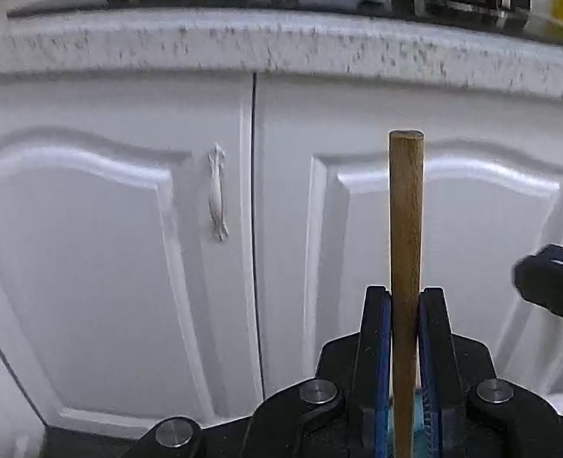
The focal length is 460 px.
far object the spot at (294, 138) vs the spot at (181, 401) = the spot at (181, 401)
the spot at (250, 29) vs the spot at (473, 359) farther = the spot at (250, 29)
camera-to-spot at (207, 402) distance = 711 mm
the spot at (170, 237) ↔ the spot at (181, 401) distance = 331 mm
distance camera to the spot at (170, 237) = 520 mm
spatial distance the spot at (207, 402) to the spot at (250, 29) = 569 mm
